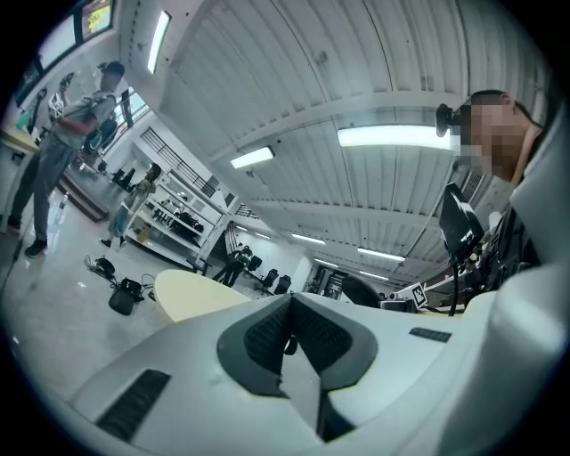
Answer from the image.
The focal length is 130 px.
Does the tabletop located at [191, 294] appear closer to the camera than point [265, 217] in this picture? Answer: yep
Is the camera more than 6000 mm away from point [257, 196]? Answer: nope
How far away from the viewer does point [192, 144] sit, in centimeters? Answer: It's roughly 279.5 cm from the lens.
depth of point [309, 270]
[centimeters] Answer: Approximately 573.8 cm.
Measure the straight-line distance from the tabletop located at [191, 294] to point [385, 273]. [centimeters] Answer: ~610.7 cm
